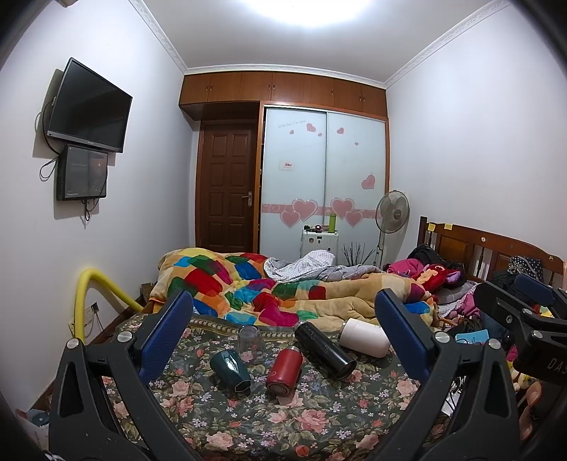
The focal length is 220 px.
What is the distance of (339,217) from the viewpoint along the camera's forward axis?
2388mm

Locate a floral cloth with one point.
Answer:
[283, 418]

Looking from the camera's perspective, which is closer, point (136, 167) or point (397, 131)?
point (136, 167)

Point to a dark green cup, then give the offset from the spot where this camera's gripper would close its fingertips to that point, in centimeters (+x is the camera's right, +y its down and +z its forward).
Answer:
(230, 371), offset (-10.9, 25.7, 23.8)

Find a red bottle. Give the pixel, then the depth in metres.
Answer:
(283, 371), 0.379 metres

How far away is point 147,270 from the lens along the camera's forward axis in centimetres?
172.9

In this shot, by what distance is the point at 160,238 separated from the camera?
2016 mm

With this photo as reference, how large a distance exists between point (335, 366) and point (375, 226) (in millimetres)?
2258

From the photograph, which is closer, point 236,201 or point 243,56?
point 243,56

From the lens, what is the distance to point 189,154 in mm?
2705

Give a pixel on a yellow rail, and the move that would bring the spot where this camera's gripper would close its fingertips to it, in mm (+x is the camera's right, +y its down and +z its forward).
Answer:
(102, 276), offset (-1154, 270, 871)

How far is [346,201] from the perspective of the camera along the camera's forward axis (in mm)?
2371

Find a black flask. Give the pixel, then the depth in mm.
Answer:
(324,349), 446 mm

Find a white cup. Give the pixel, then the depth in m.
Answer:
(365, 336), 0.468 m

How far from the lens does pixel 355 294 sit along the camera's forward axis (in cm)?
91.0

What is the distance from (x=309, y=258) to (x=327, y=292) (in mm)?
362

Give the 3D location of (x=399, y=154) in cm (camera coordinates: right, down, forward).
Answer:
(127.4, -82.2, 206.3)

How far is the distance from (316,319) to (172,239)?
6.948 ft

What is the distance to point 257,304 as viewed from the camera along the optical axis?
895 mm

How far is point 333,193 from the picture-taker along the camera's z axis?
2.35 metres

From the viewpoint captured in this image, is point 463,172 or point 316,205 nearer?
point 463,172

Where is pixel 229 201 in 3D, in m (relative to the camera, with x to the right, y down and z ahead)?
(-0.747, -0.363, 2.882)

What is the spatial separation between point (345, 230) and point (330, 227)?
14.90 inches
